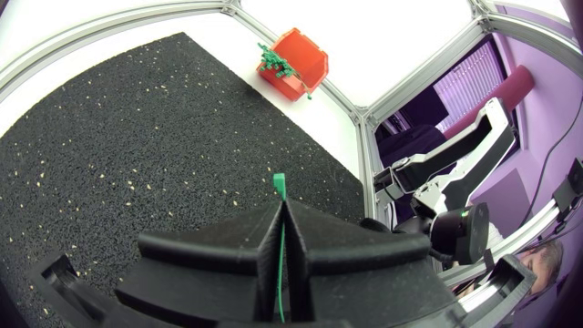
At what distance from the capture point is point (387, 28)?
0.583 metres

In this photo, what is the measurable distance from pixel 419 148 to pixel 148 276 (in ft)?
3.784

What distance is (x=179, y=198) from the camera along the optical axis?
0.685 feet

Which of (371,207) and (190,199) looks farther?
(371,207)

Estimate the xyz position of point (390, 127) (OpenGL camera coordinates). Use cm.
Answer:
(74.4, 15.0, -129.3)

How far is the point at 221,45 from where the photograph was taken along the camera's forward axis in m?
0.476

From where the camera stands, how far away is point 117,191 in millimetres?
161

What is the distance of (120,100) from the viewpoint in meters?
0.210

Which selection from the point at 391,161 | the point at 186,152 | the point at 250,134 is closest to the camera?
the point at 186,152

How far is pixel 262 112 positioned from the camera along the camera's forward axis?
0.400 m

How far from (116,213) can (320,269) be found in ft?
0.690

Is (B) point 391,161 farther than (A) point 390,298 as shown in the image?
Yes

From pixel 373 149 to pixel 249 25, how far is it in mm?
625

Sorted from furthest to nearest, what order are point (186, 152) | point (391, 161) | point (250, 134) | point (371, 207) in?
point (391, 161)
point (371, 207)
point (250, 134)
point (186, 152)

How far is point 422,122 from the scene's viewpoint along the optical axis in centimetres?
169.3

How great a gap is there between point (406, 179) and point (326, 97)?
1.398ft

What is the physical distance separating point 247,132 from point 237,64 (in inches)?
8.89

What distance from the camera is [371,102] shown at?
771mm

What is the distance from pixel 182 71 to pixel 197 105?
8.2 cm

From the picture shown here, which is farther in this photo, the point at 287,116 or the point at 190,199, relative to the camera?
the point at 287,116

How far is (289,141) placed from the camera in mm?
405

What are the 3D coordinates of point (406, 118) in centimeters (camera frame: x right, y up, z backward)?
(117.1, 28.3, -169.5)

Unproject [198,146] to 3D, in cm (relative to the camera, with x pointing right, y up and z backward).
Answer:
(-11.4, 0.3, -26.3)
